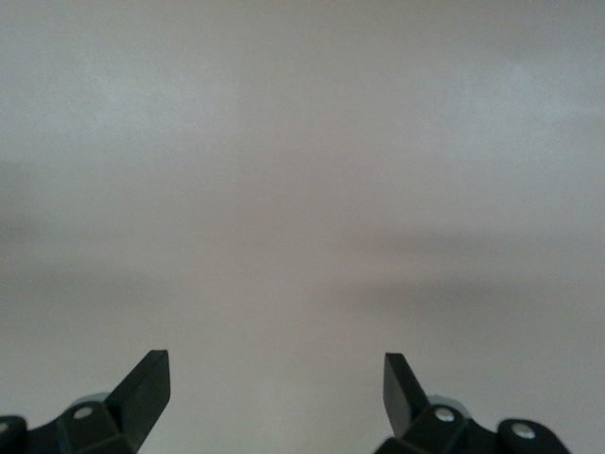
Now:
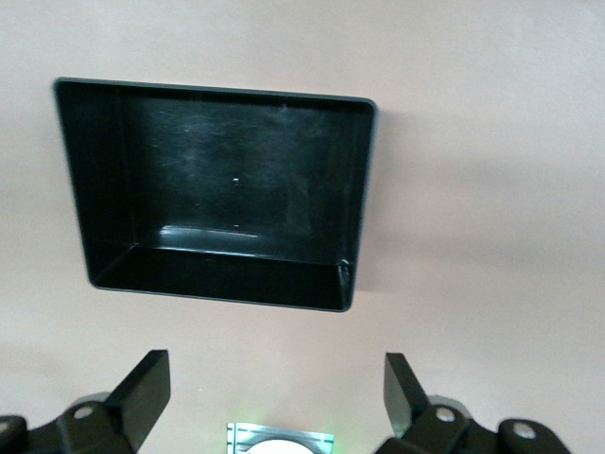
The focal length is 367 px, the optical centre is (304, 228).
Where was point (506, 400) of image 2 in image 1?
hidden
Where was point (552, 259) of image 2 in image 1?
[531, 280]
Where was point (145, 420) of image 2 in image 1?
on the gripper
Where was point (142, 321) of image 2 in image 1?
hidden
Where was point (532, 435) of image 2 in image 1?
on the gripper
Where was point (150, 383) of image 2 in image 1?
on the gripper
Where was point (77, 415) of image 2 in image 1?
on the gripper
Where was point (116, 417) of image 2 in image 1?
on the gripper
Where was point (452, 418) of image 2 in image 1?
on the gripper
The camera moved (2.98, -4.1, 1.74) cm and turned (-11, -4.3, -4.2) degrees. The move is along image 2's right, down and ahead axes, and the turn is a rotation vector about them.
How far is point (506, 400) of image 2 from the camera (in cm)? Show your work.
In image 1: hidden, so can't triangulate
Depth by eye ≈ 58.8 cm
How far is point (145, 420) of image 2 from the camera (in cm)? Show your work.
In image 1: it moves with the camera, so can't triangulate
Depth by eye ≈ 12.8 cm
